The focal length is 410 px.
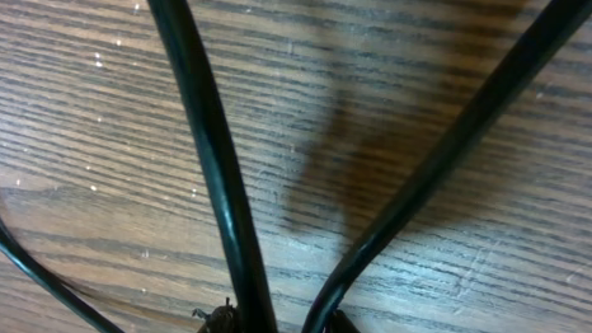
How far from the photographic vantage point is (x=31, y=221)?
0.474 ft

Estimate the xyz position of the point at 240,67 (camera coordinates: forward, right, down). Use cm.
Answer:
(9.3, -1.2, -2.2)

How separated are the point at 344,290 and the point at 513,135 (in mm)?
56

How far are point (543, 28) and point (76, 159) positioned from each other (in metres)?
0.12

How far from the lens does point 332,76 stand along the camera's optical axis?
0.09 m

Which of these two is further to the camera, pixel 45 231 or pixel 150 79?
pixel 45 231

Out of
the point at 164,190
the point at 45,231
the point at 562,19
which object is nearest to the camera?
the point at 562,19

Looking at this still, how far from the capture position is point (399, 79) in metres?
0.08

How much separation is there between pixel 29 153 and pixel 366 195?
10.6cm

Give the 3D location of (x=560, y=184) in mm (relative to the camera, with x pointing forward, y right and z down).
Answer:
(84, 54, 4)

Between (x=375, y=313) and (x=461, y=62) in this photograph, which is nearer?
(x=461, y=62)

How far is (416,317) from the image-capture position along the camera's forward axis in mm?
111

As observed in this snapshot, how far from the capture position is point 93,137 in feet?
0.38

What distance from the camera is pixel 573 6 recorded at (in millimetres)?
69

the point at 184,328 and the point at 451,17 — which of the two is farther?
the point at 184,328

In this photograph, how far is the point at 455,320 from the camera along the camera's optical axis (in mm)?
107

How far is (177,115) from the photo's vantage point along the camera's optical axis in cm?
10.5

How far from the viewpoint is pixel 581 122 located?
7.7 cm

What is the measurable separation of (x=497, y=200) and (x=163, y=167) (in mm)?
84

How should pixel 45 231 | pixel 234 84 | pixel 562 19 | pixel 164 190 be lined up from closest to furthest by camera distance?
pixel 562 19 < pixel 234 84 < pixel 164 190 < pixel 45 231

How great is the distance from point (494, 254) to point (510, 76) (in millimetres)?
42

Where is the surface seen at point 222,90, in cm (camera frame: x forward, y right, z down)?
(9.7, -1.7, -1.8)

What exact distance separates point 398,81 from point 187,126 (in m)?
0.05
